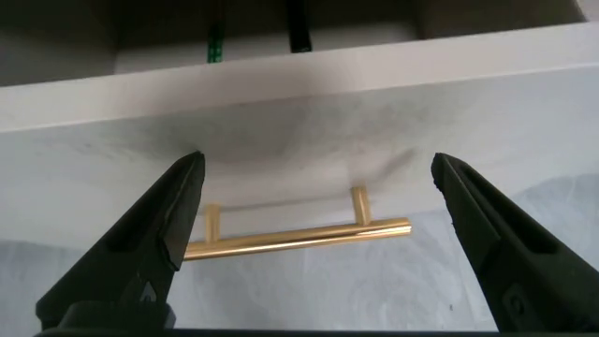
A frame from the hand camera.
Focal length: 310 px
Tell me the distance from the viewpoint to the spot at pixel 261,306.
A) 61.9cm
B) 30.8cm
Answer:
A
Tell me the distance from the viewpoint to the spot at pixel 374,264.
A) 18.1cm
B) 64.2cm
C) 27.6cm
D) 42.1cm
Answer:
B
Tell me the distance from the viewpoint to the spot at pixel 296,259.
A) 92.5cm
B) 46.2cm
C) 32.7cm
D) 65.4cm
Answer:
D
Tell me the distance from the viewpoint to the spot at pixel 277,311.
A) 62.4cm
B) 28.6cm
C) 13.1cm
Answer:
A
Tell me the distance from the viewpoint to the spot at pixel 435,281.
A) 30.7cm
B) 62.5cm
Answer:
B
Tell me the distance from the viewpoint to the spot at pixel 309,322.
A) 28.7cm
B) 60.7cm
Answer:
B
